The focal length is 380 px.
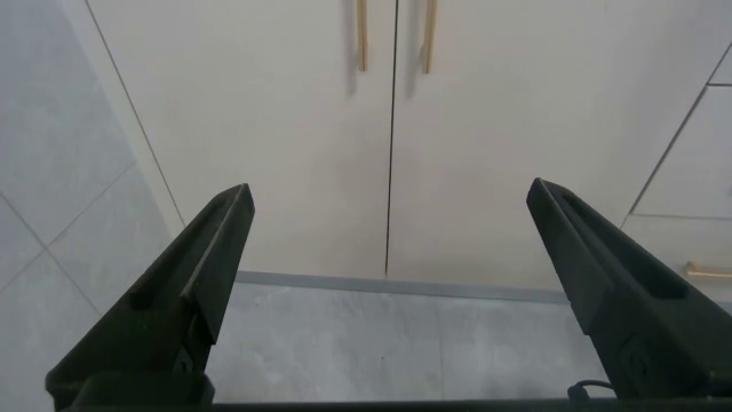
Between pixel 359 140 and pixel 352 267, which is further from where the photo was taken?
pixel 352 267

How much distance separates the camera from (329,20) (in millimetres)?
449

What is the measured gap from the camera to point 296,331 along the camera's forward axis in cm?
80.3

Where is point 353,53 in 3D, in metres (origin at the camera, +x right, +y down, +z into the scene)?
(-0.012, -0.207, 0.474)

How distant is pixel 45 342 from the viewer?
1.604ft

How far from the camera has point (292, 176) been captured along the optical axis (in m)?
0.614

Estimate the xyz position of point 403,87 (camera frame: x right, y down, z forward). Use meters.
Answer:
(0.054, -0.170, 0.496)

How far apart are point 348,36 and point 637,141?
42.6 cm

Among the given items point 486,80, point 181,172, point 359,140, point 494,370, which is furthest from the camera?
point 494,370

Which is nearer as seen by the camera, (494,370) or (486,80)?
(486,80)

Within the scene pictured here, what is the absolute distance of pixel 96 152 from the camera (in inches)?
21.46

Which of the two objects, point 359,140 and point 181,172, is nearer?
point 359,140

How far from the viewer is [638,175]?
54.1 centimetres

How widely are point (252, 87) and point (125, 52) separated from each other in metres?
0.181

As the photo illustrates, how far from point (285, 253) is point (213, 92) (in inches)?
13.29

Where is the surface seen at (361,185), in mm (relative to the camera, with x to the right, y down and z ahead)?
(-2, -46, 612)

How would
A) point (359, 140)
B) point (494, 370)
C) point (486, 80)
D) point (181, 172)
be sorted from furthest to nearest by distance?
point (494, 370) → point (181, 172) → point (359, 140) → point (486, 80)

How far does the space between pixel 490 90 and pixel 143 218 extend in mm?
611

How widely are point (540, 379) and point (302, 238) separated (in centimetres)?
54.0

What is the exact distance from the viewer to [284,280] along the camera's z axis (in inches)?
34.80

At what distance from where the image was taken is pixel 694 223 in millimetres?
599

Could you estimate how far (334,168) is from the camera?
59.5cm

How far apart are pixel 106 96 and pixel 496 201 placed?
63.3cm
